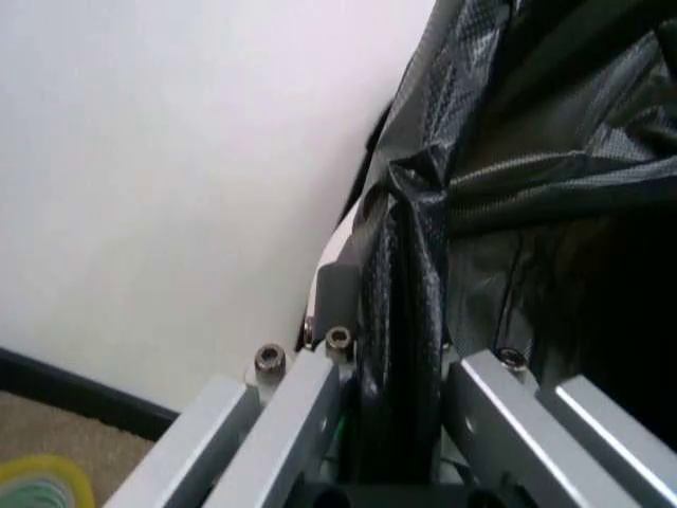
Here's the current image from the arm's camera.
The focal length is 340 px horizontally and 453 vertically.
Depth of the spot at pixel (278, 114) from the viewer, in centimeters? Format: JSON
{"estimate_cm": 36.7}
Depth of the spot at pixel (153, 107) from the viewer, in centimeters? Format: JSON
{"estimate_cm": 35.4}
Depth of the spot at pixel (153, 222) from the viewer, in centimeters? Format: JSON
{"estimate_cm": 39.4}
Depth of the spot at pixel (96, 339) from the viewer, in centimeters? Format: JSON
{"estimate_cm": 43.9}
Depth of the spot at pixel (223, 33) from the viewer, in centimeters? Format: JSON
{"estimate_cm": 33.7}
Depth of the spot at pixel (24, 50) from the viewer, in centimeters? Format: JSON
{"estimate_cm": 32.7}
